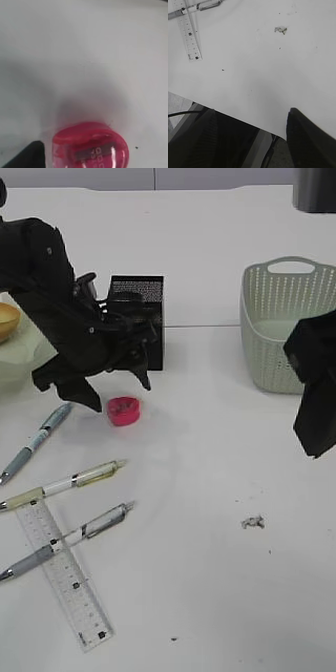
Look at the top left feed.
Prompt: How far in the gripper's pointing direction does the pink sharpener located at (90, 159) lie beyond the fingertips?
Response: 9 mm.

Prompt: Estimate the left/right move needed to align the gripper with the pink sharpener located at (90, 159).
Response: 10 mm to the left.

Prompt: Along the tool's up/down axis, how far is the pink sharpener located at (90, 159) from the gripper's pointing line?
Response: 7 mm down.

